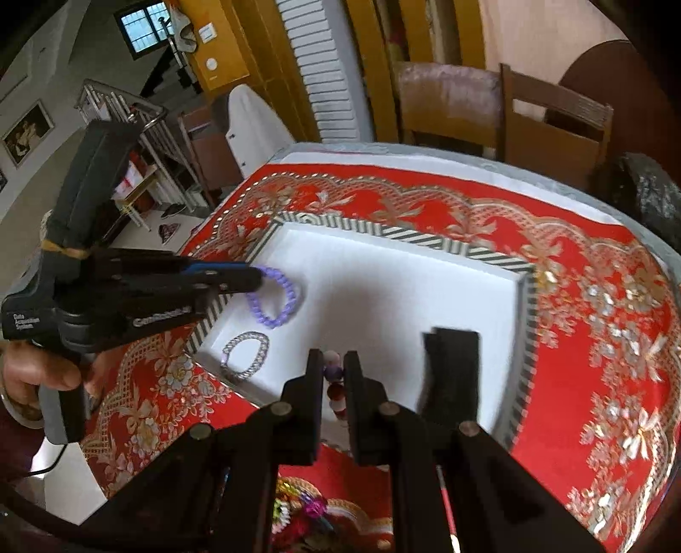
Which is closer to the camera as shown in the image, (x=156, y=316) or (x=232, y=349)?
(x=156, y=316)

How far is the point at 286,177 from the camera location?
1.558 feet

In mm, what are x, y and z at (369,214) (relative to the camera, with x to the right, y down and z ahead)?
(58, -110, 358)

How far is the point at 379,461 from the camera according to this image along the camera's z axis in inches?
2.56

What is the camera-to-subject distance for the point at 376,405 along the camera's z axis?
0.082m

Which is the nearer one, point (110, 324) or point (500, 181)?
point (110, 324)

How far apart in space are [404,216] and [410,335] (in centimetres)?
17.8

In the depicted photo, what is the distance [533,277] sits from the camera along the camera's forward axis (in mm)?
207

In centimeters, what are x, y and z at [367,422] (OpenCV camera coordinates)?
(1.2, 4.2, 7.5)

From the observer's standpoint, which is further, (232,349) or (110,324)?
(232,349)

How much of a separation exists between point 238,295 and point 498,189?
1.401 ft

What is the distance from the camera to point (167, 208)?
2.351 metres

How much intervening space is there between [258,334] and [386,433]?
0.231 metres

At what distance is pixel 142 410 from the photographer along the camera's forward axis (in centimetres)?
26.3

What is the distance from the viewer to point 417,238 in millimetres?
275

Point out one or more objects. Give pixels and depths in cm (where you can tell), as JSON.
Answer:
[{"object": "purple bead bracelet", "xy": [274, 297]}, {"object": "black block", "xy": [453, 370], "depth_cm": 19.4}, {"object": "multicoloured bead bracelet", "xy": [334, 383]}, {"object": "silver chain bracelet", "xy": [247, 355]}]

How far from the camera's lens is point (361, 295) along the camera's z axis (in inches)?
11.16

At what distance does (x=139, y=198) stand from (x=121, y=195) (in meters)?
0.623
